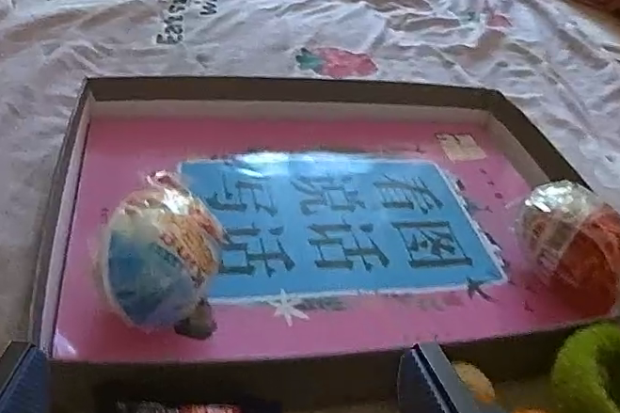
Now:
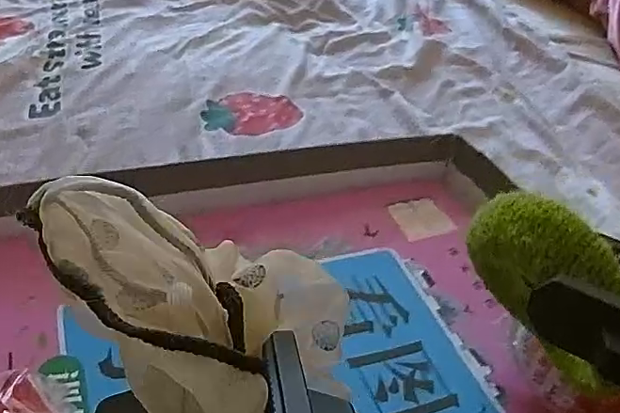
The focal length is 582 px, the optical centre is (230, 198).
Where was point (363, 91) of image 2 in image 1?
[430, 60]
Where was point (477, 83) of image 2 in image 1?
[527, 67]
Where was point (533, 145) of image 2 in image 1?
[566, 117]
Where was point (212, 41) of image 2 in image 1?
[308, 8]
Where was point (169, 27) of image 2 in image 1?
out of view
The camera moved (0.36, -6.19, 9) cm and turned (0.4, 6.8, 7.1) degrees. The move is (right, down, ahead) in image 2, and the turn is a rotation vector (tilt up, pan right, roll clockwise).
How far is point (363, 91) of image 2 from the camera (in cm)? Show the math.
Match in image 1: (430, 60)
Lens distortion: too large to triangulate
Estimated depth ≈ 45.3 cm
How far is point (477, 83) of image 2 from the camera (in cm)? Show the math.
Match in image 1: (527, 67)
Lens distortion: too large to triangulate
Estimated depth ≈ 47.7 cm
